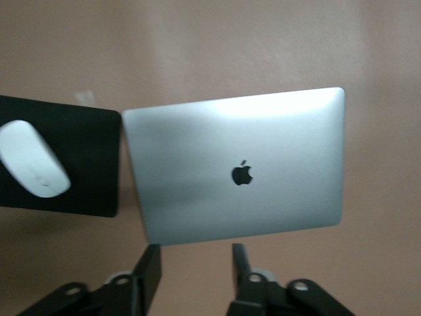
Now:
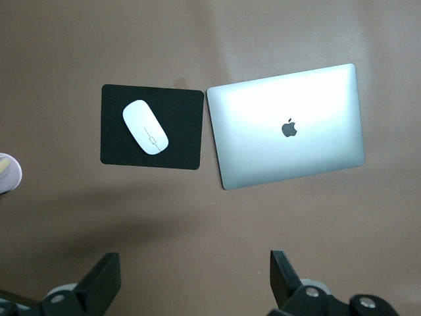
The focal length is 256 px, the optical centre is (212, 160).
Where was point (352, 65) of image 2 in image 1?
[341, 90]
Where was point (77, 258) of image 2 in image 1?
out of view
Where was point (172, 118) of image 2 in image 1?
[74, 148]
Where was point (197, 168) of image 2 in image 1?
[113, 215]
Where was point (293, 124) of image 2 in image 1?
[247, 168]
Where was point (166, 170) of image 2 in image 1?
[70, 216]
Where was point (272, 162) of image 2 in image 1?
[216, 216]
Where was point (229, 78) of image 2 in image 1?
[160, 94]
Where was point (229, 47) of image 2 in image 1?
[160, 48]
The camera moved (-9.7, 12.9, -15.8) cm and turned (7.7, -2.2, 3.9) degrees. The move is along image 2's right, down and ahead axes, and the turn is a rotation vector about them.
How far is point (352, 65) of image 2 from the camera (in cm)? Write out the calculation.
Match in image 1: (341, 90)
Lens distortion: small
Corrected for the turn = (341, 90) rotated by (-7.7, 2.2, -3.9) degrees = (346, 116)
Parallax in y = 116 − 65 = 51 px
Pixels from centre = 116 − 160 = -44 px
Depth = (focal length × move down − pixels from centre × move ahead) ÷ parallax = (256 × 12.9 − (-44) × (-15.8)) ÷ 51 = (3302.4 − 695.2) ÷ 51 = 2607.2 ÷ 51 = 51.1 cm
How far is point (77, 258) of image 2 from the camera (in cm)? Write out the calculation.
Match in image 1: out of view, so can't triangulate
Estimated depth ≈ 55.1 cm
